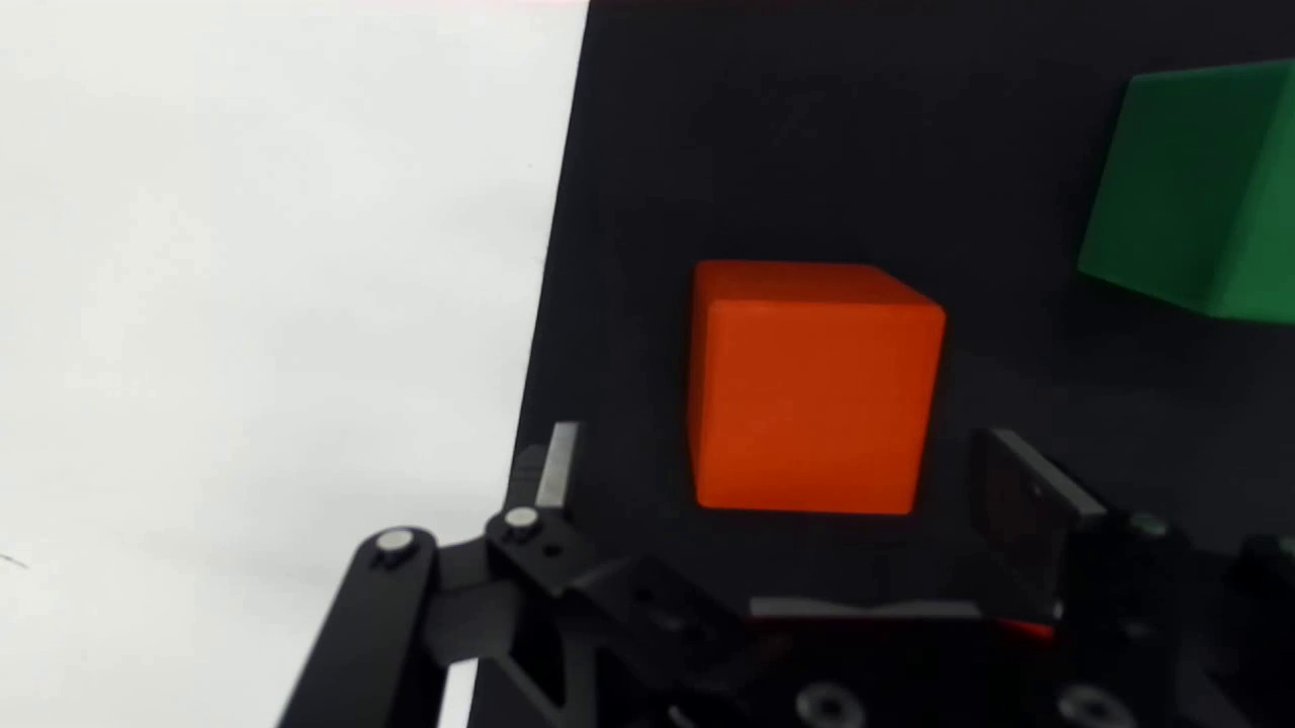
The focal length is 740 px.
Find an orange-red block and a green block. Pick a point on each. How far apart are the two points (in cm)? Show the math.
Orange-red block: at (814, 404), depth ≈ 16.1 cm
Green block: at (1204, 192), depth ≈ 15.8 cm
Difference across the image ≈ 9.4 cm
Depth difference = 16.1 − 15.8 = 0.3 cm
Distance = √(difference across the image² + depth difference²) = √(9.4² + 0.3²) = 9.4 cm
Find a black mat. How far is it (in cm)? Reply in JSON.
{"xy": [809, 132], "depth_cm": 19.9}
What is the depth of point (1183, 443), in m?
0.228
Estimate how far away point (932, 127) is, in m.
0.198
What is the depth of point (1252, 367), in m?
0.220
